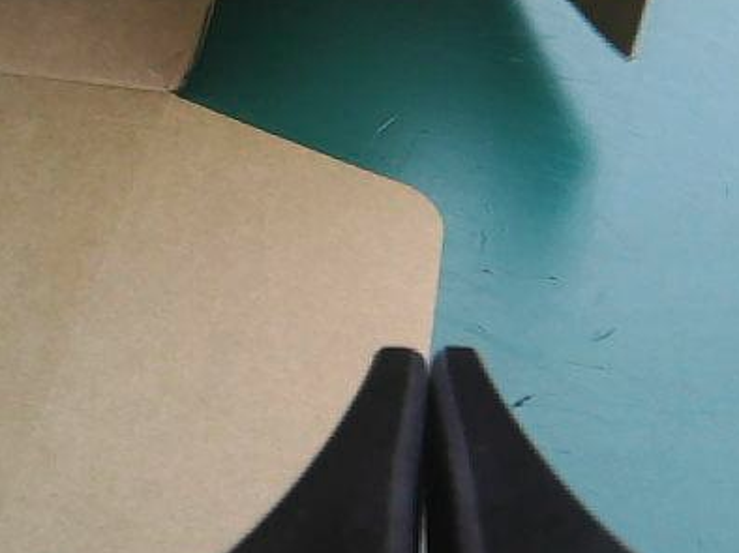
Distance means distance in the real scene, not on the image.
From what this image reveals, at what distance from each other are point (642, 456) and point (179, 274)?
0.453 feet

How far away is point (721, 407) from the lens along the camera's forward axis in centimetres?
25.8

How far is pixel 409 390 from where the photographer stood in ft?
0.347

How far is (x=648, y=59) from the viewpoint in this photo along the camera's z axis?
1.086 feet

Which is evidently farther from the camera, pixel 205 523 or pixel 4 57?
pixel 4 57

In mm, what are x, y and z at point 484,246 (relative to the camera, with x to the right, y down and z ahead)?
(35, -9, 284)

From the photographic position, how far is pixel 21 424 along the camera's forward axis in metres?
0.247

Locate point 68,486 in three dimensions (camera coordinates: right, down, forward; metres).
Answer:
(-0.073, 0.050, 0.239)

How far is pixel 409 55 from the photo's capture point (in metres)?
0.328

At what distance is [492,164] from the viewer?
302 millimetres

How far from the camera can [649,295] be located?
27.6 cm

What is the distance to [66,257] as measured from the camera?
275 mm

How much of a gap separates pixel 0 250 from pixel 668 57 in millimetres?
235

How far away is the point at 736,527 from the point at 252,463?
124 mm

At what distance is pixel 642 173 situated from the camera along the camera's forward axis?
301 millimetres

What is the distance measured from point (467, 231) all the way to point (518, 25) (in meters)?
0.098

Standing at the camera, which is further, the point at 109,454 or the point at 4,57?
the point at 4,57

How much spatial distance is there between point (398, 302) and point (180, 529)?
8.3 centimetres

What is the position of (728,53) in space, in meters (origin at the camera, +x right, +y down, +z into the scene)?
(0.134, -0.083, 0.333)

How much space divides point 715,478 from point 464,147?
4.98 inches

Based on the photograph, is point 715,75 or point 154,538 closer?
point 154,538
